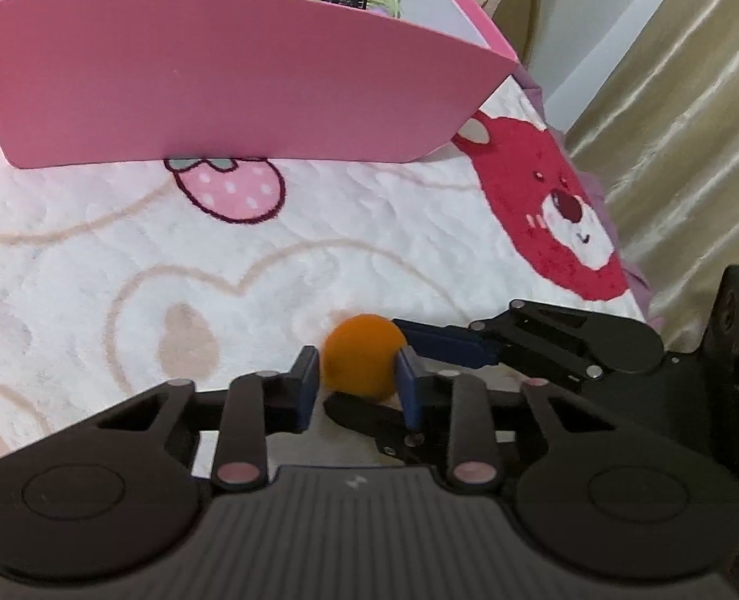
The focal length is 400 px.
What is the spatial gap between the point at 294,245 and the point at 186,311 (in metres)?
0.067

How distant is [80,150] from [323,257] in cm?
14.5

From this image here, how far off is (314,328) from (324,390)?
0.032 meters

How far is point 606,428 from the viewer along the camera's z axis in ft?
0.236

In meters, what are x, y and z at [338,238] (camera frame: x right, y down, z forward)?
(-0.017, -0.034, 0.220)

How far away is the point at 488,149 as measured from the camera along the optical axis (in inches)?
12.63

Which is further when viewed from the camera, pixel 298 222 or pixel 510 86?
pixel 510 86

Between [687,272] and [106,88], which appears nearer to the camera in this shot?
[106,88]

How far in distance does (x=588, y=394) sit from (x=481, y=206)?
0.178m

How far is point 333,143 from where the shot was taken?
0.229 metres

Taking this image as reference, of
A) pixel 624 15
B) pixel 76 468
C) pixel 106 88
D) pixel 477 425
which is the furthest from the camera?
pixel 624 15

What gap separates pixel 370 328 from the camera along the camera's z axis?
171mm

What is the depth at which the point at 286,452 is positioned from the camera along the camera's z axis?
0.161m

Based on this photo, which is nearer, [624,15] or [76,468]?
[76,468]

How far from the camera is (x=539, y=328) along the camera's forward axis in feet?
0.611

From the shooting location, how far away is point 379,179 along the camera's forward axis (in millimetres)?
254

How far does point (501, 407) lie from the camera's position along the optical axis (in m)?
0.094

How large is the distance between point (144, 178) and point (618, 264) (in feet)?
1.333

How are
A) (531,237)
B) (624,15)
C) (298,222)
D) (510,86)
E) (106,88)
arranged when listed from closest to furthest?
1. (106,88)
2. (298,222)
3. (531,237)
4. (510,86)
5. (624,15)

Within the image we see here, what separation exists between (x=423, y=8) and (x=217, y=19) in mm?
203

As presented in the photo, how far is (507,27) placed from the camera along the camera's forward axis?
1.821 ft

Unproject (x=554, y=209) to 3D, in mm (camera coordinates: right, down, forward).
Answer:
(166, -78, 328)

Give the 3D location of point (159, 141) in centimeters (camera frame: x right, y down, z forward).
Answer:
(-10.9, -8.1, 17.8)
